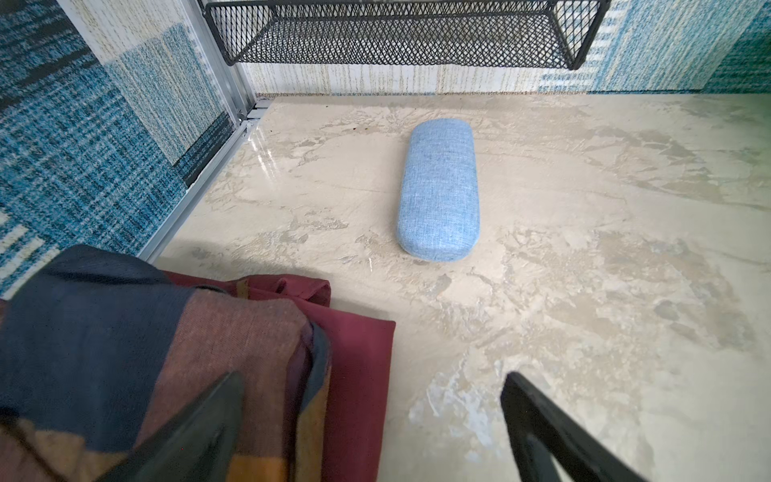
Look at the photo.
Q1. Could you tell me the width of the blue-grey oblong case at 438,192?
A1. About 59 mm.

Q2. Next, the distance between the folded patchwork plaid shirt at 166,334 and the blue-grey oblong case at 438,192.
A2. About 178 mm.

Q3. Identify the one closer to the camera: the blue-grey oblong case at 438,192 or the folded patchwork plaid shirt at 166,334.
A3. The folded patchwork plaid shirt.

